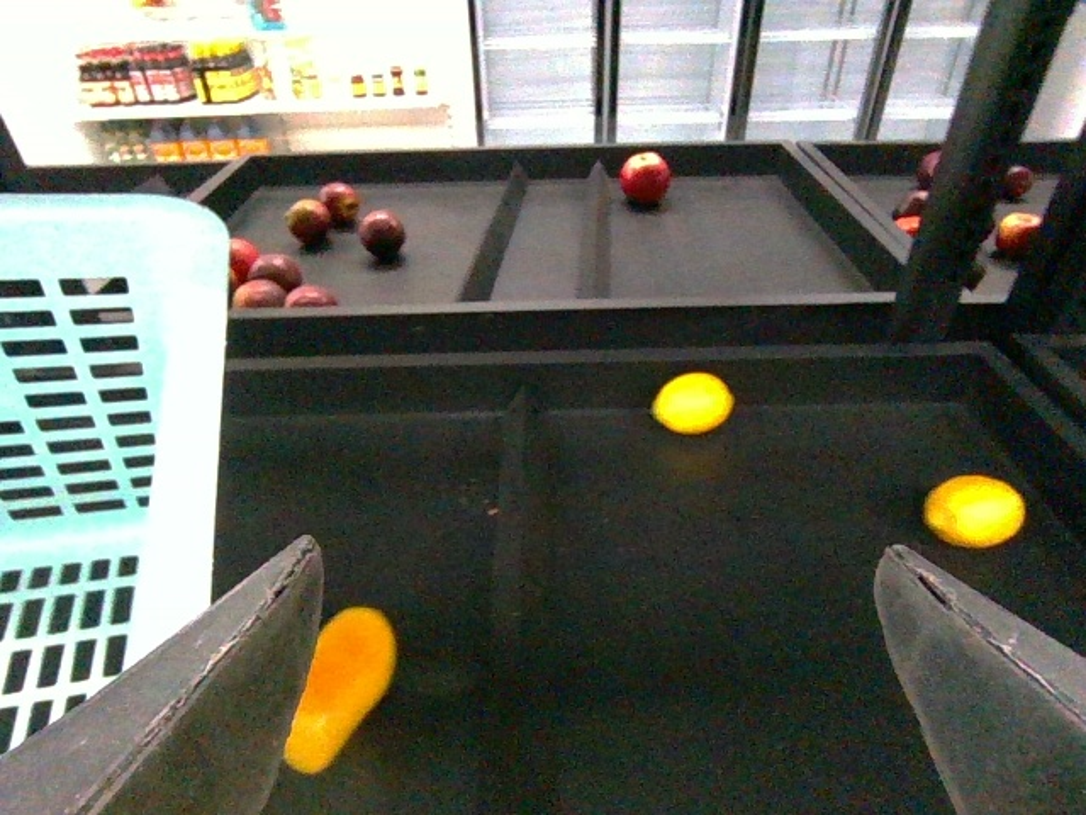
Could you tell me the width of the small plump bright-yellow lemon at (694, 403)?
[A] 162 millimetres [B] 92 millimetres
B
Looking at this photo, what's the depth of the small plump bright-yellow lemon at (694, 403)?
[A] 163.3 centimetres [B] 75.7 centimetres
B
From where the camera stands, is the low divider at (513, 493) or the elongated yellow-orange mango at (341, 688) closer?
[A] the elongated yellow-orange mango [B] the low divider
A
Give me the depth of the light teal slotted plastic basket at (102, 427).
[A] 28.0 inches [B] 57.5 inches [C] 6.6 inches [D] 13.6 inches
D
